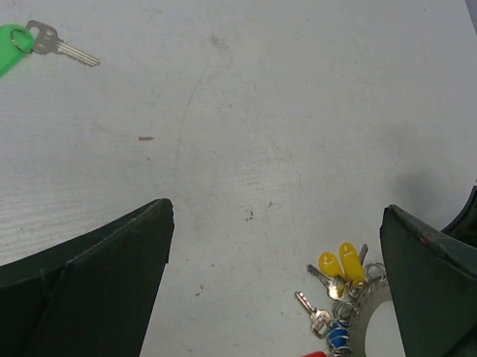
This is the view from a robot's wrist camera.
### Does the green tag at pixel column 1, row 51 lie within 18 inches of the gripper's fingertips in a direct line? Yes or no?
Yes

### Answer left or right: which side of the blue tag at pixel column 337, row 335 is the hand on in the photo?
Left

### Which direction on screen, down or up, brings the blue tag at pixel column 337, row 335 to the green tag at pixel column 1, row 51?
Up

